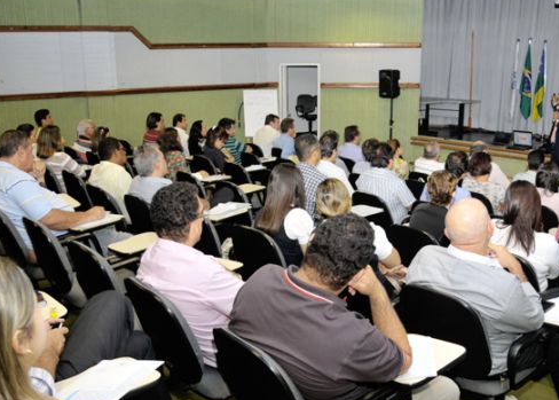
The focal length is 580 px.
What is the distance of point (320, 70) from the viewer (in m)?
12.6

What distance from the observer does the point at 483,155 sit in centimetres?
528

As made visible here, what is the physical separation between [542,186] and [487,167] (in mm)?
472

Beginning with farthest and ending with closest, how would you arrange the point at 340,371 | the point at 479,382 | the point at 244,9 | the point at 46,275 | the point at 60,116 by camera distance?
the point at 244,9, the point at 60,116, the point at 46,275, the point at 479,382, the point at 340,371

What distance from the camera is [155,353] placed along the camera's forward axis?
2.73 m

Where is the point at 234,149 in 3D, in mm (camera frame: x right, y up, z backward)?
(-676, 745, -8630)

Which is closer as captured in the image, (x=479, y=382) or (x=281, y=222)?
(x=479, y=382)

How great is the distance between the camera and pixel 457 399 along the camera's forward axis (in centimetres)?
252

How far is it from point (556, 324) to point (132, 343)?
1.90 m

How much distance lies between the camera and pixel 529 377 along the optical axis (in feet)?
9.18

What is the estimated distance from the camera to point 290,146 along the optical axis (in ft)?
28.9

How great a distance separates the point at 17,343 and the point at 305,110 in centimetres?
1156

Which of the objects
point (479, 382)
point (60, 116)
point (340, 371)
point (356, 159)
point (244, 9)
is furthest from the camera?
point (244, 9)

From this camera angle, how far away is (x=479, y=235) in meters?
2.75

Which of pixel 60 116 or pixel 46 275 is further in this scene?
pixel 60 116

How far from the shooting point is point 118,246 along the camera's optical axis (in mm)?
3541

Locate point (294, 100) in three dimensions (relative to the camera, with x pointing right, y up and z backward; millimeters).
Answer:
(337, 2222, -13123)

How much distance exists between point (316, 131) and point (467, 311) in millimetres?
10565

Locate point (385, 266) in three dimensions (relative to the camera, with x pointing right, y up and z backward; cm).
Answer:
(65, -41, -359)

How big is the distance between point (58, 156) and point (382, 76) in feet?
24.8

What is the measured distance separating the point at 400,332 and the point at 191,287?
100 centimetres

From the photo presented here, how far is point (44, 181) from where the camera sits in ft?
19.2

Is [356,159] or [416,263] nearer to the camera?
[416,263]
